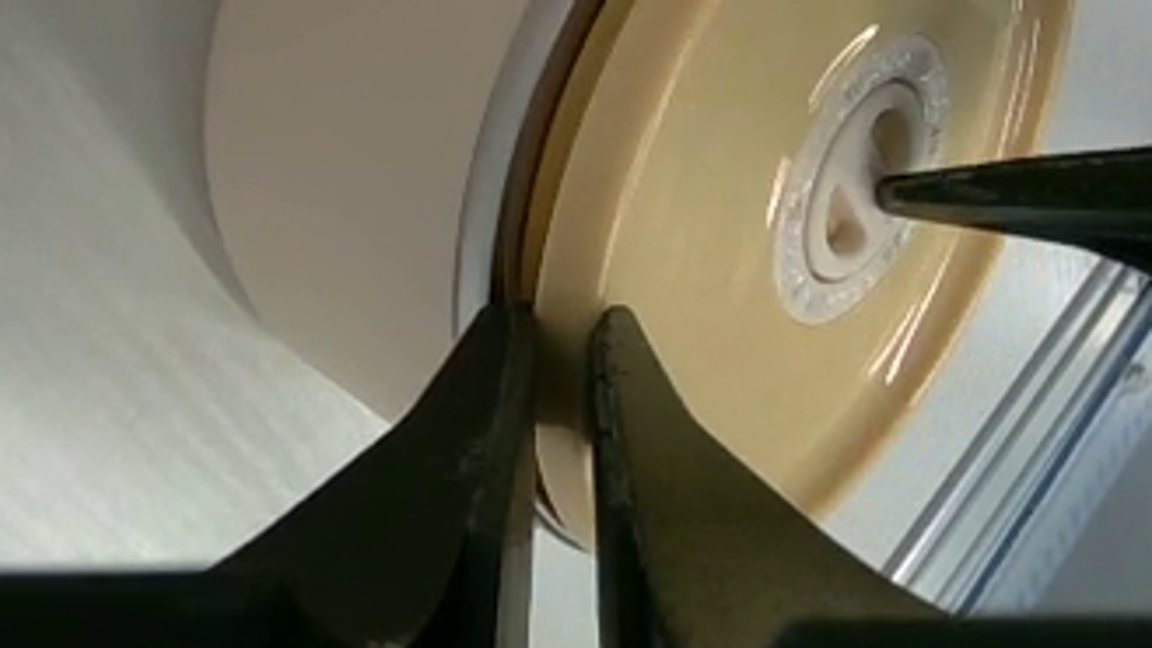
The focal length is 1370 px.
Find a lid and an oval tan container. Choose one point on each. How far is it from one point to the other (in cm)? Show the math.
Lid: at (845, 8), depth ≈ 16.9 cm
Oval tan container: at (586, 40), depth ≈ 14.6 cm
Offset across the image ≈ 3.3 cm
Depth offset = 16.9 - 14.6 = 2.3 cm
Distance = √(offset across the image² + depth offset²) = √(3.3² + 2.3²) = 4.0 cm
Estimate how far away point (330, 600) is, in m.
0.074
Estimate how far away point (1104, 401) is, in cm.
54.1
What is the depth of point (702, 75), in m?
0.154
